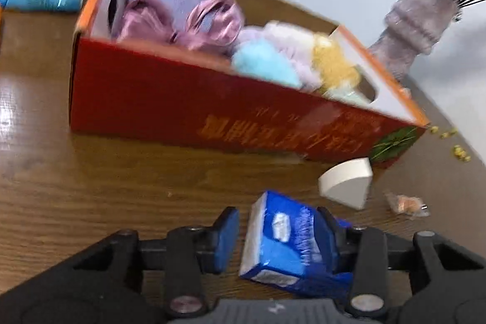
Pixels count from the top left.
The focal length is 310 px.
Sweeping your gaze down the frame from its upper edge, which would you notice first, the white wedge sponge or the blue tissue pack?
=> the white wedge sponge
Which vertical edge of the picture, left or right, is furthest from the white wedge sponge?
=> left
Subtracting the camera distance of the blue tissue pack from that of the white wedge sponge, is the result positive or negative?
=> positive
